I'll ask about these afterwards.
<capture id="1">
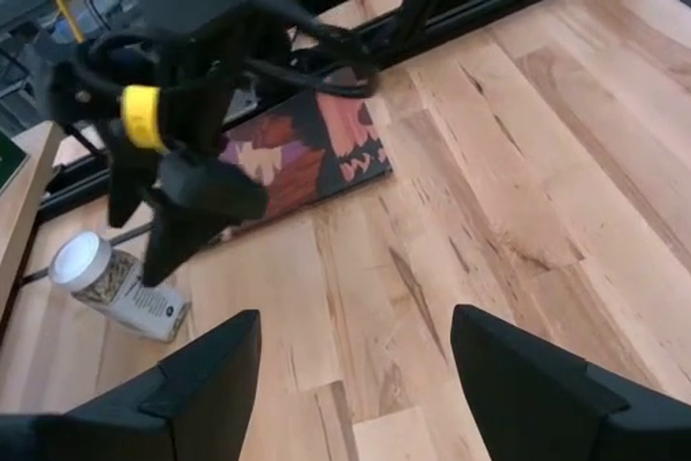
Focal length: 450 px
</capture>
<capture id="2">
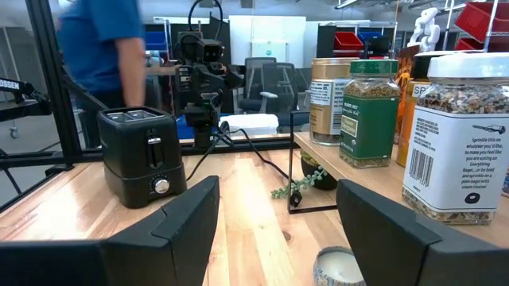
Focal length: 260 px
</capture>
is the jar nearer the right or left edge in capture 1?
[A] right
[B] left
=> [B] left
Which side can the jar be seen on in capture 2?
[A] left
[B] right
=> [B] right
